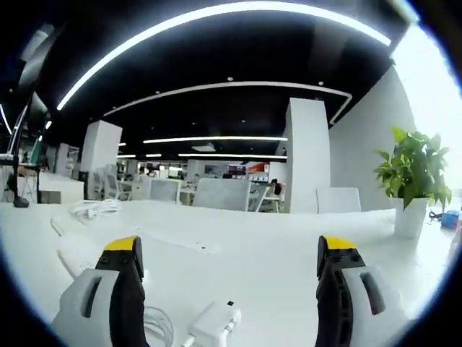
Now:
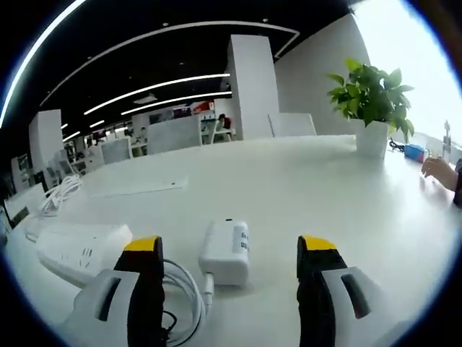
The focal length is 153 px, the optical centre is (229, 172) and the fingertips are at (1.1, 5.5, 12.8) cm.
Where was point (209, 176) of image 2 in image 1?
[239, 250]
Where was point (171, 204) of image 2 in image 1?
[193, 267]
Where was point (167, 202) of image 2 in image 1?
[191, 263]
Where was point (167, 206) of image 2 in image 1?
[189, 267]
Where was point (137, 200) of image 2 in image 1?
[165, 250]
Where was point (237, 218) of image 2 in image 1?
[238, 304]
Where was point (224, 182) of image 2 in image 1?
[249, 261]
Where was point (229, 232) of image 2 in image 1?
[223, 314]
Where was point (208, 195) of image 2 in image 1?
[230, 270]
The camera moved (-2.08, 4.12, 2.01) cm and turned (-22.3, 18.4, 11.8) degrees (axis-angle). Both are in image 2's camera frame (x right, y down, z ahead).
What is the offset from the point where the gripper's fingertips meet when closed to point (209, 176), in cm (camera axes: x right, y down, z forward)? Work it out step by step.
In image 1: (239, 250)
Lens distortion: too large to triangulate
Depth ~ 36.5 cm
Right of the camera = (x - centre x) * depth / focal length = (209 - 229) * 36.5 / 153 = -4.8 cm
Down from the camera = (y - centre y) * depth / focal length = (176 - 172) * 36.5 / 153 = 1.0 cm
Offset = (right, down, depth) - fingertips = (-4.8, 1.0, 36.5) - (1.1, 5.5, 12.8) = (-5.9, -4.5, 23.7) cm
If I closed now, would that point be between the fingertips? no
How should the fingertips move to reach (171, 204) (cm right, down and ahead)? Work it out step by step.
In image 1: (193, 267)
Lens distortion: too large to triangulate
Depth ~ 24.3 cm
Right of the camera ~ -9.9 cm
Down from the camera ~ 5.4 cm
Offset = (right, down, depth) - fingertips = (-9.9, 5.4, 24.3) - (1.1, 5.5, 12.8) = (-11.0, -0.1, 11.5) cm
If I closed now, would that point be between the fingertips? no
